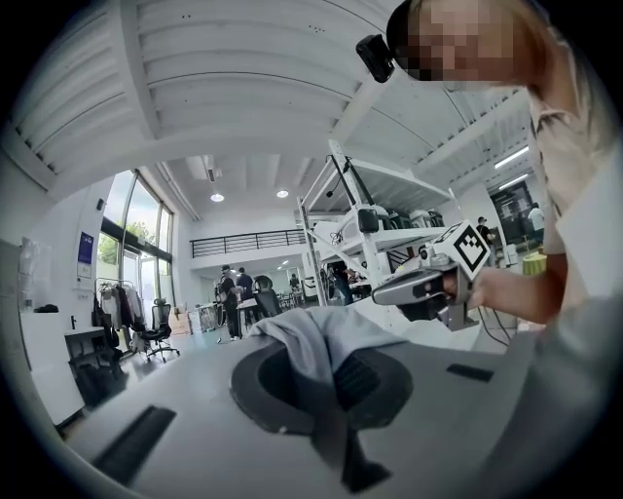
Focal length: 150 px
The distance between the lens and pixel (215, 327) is 394.0 cm.
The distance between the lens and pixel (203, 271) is 597.9 cm.
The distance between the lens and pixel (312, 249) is 114.7 cm.
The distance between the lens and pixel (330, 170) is 82.2 cm.
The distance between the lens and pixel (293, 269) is 785.8 cm.
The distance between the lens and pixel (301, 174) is 666.5 cm.
